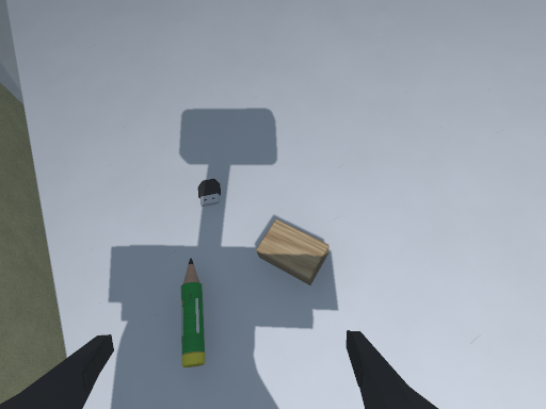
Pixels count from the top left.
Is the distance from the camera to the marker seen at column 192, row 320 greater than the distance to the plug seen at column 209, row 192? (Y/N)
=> N
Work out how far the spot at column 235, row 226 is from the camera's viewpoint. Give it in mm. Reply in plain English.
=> The range from the camera to the spot at column 235, row 226 is 318 mm.
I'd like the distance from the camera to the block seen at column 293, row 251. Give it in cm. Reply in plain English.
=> The block seen at column 293, row 251 lies at roughly 27.7 cm from the camera.
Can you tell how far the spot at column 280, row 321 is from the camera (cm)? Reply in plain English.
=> Seen from the camera, the spot at column 280, row 321 lies at a depth of 27.2 cm.
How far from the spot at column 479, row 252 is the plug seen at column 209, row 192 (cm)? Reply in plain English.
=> Going straight from the plug seen at column 209, row 192 to the spot at column 479, row 252 covers 23.8 cm.
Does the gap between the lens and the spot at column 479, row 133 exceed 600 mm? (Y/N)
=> N
